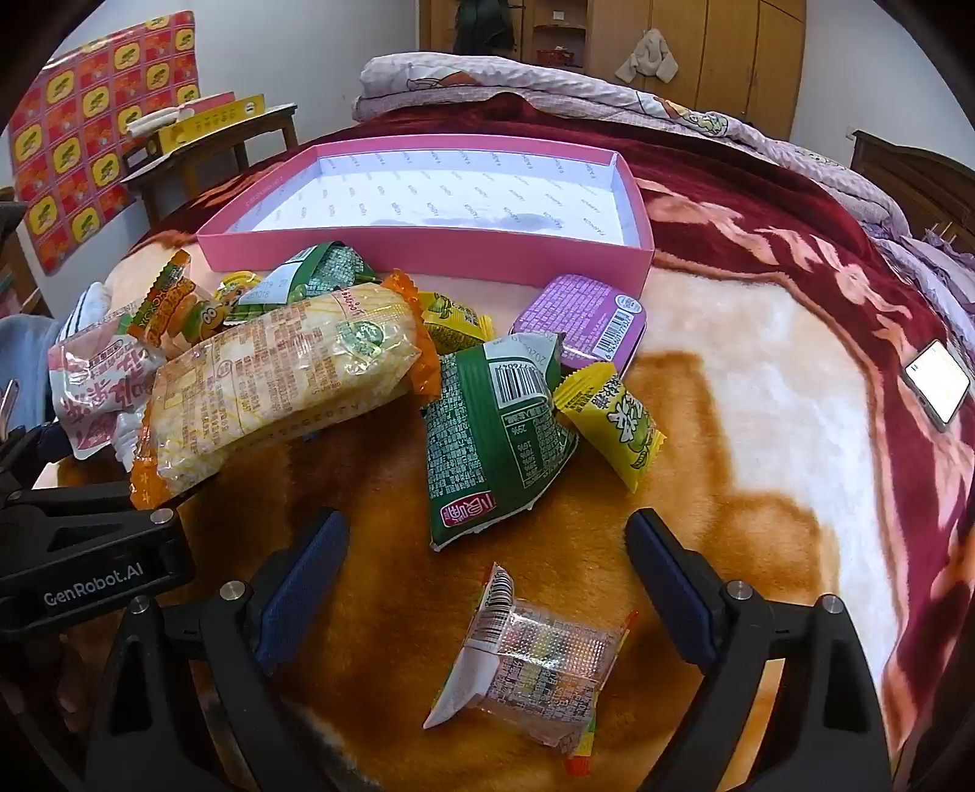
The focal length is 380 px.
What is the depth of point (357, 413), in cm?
9.8
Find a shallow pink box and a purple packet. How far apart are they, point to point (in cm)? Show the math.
Shallow pink box: pixel (489, 207), depth ≈ 22.8 cm
Purple packet: pixel (601, 320), depth ≈ 14.4 cm
Gap across the image ≈ 11.0 cm
Depth gap = 22.8 - 14.4 = 8.4 cm
Straight-line distance = √(gap across the image² + depth gap²) = √(11.0² + 8.4²) = 13.8 cm
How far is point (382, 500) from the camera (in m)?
0.12
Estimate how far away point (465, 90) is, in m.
0.77
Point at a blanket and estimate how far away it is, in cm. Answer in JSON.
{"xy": [746, 301], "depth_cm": 18.4}
